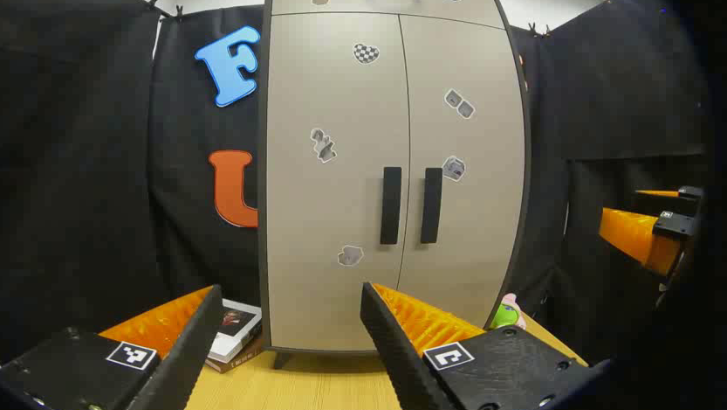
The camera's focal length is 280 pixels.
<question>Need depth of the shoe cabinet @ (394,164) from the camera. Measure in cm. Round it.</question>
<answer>49 cm</answer>
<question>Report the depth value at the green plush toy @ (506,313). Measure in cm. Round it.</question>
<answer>76 cm</answer>
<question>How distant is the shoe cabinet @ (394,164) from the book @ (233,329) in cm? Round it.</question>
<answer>66 cm</answer>
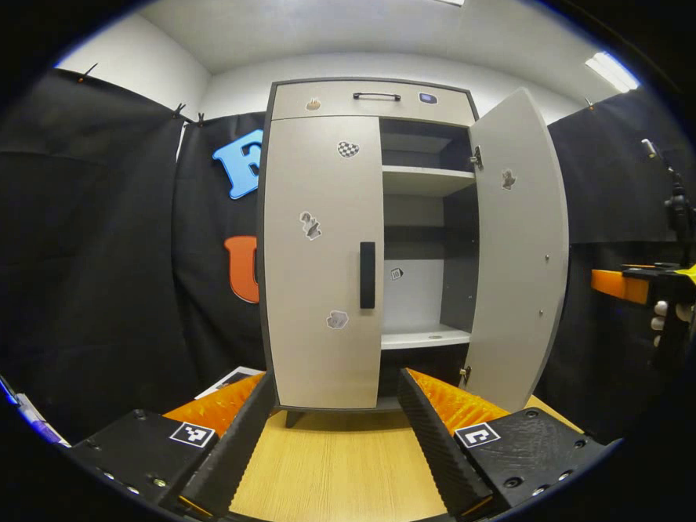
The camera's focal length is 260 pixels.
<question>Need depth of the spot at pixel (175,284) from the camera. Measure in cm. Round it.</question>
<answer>96 cm</answer>
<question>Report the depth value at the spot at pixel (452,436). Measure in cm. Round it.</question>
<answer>7 cm</answer>
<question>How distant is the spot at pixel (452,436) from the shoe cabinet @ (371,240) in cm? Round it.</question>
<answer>46 cm</answer>
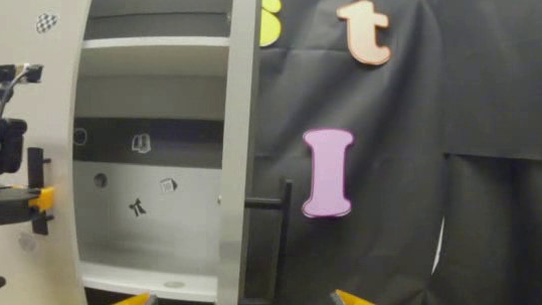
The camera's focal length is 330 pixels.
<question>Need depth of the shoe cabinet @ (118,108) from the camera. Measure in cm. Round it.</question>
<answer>74 cm</answer>
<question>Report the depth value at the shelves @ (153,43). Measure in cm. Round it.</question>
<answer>43 cm</answer>
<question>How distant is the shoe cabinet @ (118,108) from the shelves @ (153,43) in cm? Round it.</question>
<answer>38 cm</answer>
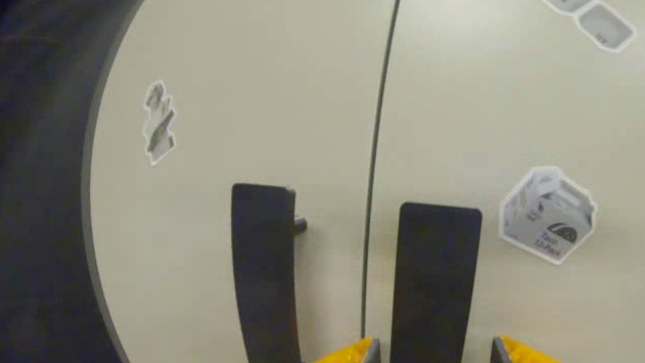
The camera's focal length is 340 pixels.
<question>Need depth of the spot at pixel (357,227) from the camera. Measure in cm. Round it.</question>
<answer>16 cm</answer>
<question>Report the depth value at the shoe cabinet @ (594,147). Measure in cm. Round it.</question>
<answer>11 cm</answer>
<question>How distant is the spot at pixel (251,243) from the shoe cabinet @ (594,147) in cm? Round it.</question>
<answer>17 cm</answer>
